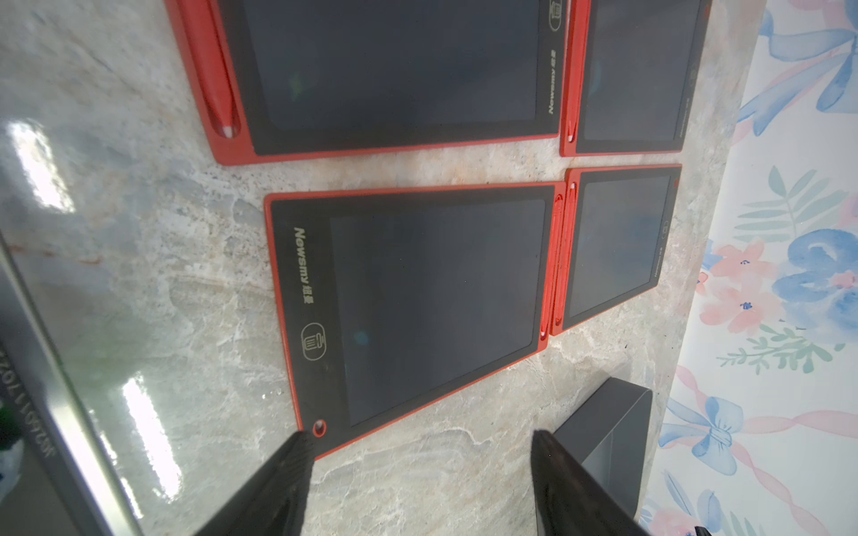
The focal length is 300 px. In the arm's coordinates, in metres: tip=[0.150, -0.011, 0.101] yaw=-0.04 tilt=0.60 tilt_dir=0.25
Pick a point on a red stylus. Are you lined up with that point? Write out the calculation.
Red stylus: pixel (198, 17)
Going straight down, the gripper lands at: (334, 327)
Gap right in the image ≈ -0.038 m
Gap up in the image ≈ 0.128 m
Image right, in the arm's axes = (cos(yaw), sin(yaw)) = (cos(-0.04), sin(-0.04)) = (0.999, -0.040)
Image up, in the arm's axes = (-sin(yaw), cos(yaw)) = (0.040, 0.999)
Move = gap right * image right + gap up * image up = -0.038 * (0.999, -0.040) + 0.128 * (0.040, 0.999) = (-0.033, 0.129) m
Target = tip + move = (0.150, -0.011) + (-0.033, 0.129) = (0.117, 0.118) m
Length of the move = sqrt((-0.033)^2 + 0.129^2) = 0.133 m
Lined up (within 0.02 m)? 0.133 >= 0.02, so no
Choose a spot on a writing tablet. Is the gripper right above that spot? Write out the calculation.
Writing tablet: pixel (621, 202)
Going straight down, the gripper lands at: (334, 327)
Gap right in the image ≈ 0.293 m
Gap up in the image ≈ 0.049 m
Image right, in the arm's axes = (cos(yaw), sin(yaw)) = (cos(-0.04), sin(-0.04)) = (0.999, -0.040)
Image up, in the arm's axes = (-sin(yaw), cos(yaw)) = (0.040, 0.999)
Move = gap right * image right + gap up * image up = 0.293 * (0.999, -0.040) + 0.049 * (0.040, 0.999) = (0.295, 0.037) m
Target = tip + move = (0.150, -0.011) + (0.295, 0.037) = (0.445, 0.026) m
Length of the move = sqrt(0.295^2 + 0.037^2) = 0.297 m
Lined up (within 0.02 m)? 0.297 >= 0.02, so no
